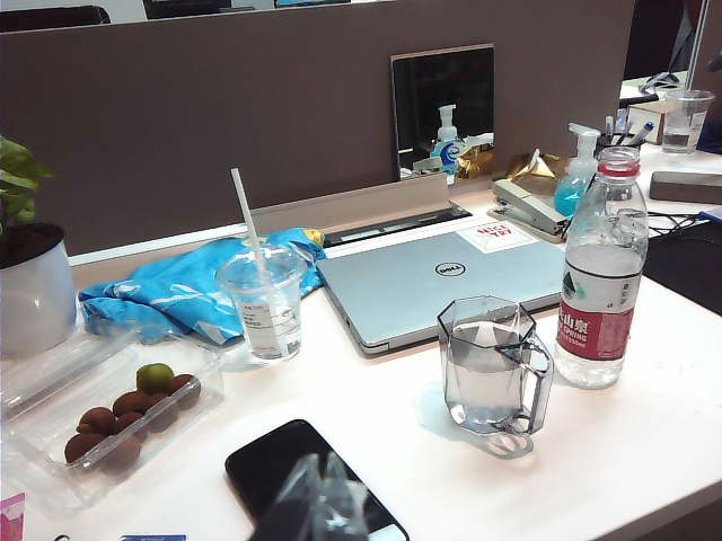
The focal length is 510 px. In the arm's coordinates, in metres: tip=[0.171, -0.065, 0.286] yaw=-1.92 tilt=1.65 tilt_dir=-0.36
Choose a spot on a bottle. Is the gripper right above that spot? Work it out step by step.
Bottle: pixel (607, 230)
Where the gripper would land: below the image
Offset right in the image ≈ 0.194 m
Offset up in the image ≈ 0.337 m
Image right, in the arm's axes = (cos(yaw), sin(yaw)) = (cos(-1.92), sin(-1.92)) = (-0.342, -0.940)
Image up, in the arm's axes = (-sin(yaw), cos(yaw)) = (0.940, -0.342)
Move = offset right × image right + offset up × image up = 0.194 × (-0.342, -0.940) + 0.337 × (0.940, -0.342) = (0.250, -0.298) m
Goal = tip + move = (0.171, -0.065) + (0.250, -0.298) = (0.421, -0.363) m
Distance to move = √(0.250² + (-0.298)²) = 0.389 m
Lined up (within 0.02 m)? 0.389 ≥ 0.02, so no
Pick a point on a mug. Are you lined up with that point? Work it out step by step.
Mug: pixel (492, 348)
Where the gripper would land: below the image
Offset right in the image ≈ 0.087 m
Offset up in the image ≈ 0.273 m
Image right, in the arm's axes = (cos(yaw), sin(yaw)) = (cos(-1.92), sin(-1.92)) = (-0.342, -0.940)
Image up, in the arm's axes = (-sin(yaw), cos(yaw)) = (0.940, -0.342)
Move = offset right × image right + offset up × image up = 0.087 × (-0.342, -0.940) + 0.273 × (0.940, -0.342) = (0.227, -0.175) m
Goal = tip + move = (0.171, -0.065) + (0.227, -0.175) = (0.398, -0.240) m
Distance to move = √(0.227² + (-0.175)²) = 0.287 m
Lined up (within 0.02 m)? 0.287 ≥ 0.02, so no
